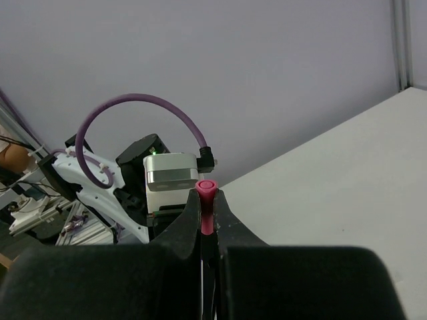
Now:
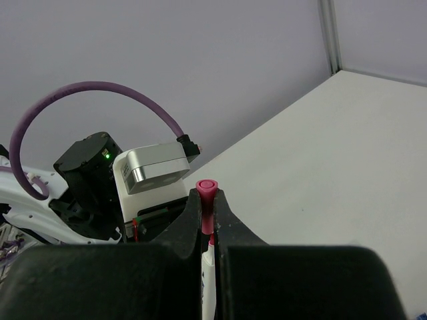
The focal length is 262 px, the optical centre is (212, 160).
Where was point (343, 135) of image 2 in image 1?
[400, 159]
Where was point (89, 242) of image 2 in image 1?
[139, 227]
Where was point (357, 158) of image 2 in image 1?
[412, 185]
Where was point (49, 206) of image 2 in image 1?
[113, 193]
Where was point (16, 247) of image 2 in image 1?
[81, 221]
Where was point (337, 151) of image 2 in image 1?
[391, 174]
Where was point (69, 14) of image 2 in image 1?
[146, 28]
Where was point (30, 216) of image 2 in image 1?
[96, 197]
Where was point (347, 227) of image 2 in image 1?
[387, 255]
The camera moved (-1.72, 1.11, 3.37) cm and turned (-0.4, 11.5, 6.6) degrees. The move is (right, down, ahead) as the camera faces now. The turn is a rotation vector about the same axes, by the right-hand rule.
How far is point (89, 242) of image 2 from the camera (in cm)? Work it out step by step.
In image 1: (139, 227)
Lens distortion: small
With the camera's turn undone = (139, 227) rotated by (0.4, -11.5, -6.6) degrees = (88, 242)
Shift in x = 88 - 89 = -1 px, too small to triangulate
Depth ≈ 41.8 cm
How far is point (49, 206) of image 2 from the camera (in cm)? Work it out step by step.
In image 1: (113, 193)
Lens distortion: small
With the camera's turn undone = (113, 193) rotated by (0.4, -11.5, -6.6) degrees = (52, 210)
Shift in y = 210 - 206 = 4 px, too small to triangulate
Depth ≈ 32.1 cm
